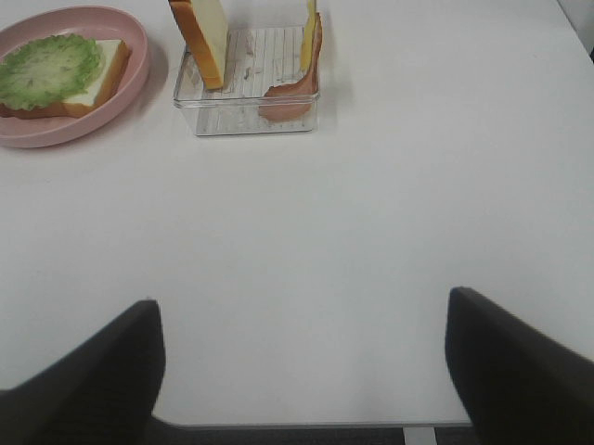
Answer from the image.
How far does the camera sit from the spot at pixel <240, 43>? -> Approx. 53.5 centimeters.
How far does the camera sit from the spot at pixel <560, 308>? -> Approx. 33.3 centimeters.
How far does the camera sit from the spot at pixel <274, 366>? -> Approx. 32.3 centimeters.
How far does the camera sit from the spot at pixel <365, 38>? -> Approx. 52.3 centimeters.
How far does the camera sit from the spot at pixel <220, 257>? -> Approx. 37.5 centimeters.
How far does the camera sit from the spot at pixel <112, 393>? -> Approx. 9.1 centimeters.
